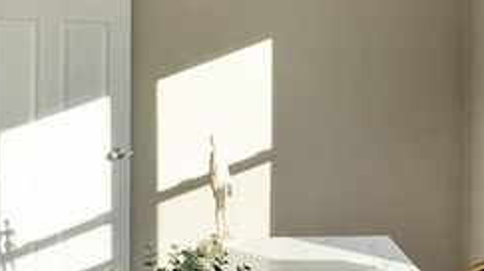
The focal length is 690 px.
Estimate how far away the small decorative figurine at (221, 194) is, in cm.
250.2
